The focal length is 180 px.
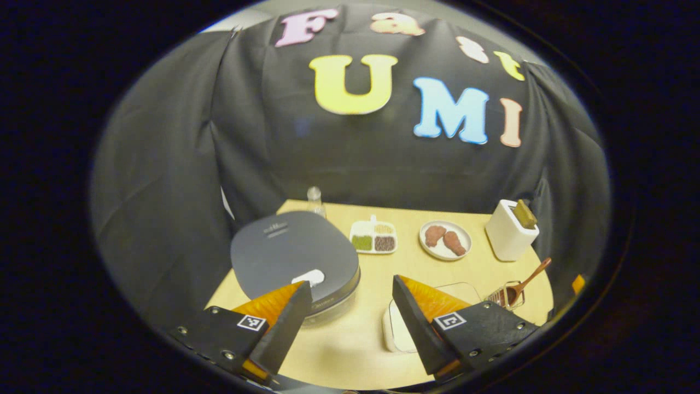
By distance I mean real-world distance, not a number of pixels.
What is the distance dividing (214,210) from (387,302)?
0.91 meters

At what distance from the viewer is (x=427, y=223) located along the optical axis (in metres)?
0.63

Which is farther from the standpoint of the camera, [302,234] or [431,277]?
[431,277]

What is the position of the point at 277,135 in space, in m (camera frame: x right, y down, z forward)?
(-0.334, -0.339, 0.681)

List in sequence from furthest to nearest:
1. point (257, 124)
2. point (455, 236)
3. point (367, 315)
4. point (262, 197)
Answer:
point (262, 197)
point (257, 124)
point (455, 236)
point (367, 315)

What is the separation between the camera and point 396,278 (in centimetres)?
13.5

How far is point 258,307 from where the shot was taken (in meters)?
0.08

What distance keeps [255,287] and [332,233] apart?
0.19 m

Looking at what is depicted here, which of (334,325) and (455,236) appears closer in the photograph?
(334,325)

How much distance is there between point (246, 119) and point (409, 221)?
2.998 ft

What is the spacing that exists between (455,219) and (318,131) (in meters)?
0.75

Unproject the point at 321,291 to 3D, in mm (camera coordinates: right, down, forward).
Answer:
(-46, 151, 228)

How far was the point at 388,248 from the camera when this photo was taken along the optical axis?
0.55 metres

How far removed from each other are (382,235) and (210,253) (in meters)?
0.88

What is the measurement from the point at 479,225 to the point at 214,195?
132.4 centimetres

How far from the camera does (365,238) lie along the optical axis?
0.60 metres

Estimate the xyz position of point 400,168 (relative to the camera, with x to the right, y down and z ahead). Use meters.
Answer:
(0.207, -0.165, 0.717)

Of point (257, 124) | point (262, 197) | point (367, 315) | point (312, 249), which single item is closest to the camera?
point (312, 249)

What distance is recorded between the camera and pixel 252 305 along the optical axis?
3.33 inches

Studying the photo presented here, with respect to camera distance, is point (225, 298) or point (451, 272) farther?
point (451, 272)

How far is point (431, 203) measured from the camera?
0.79 m

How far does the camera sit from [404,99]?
558mm

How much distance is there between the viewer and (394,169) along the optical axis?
72.2 centimetres
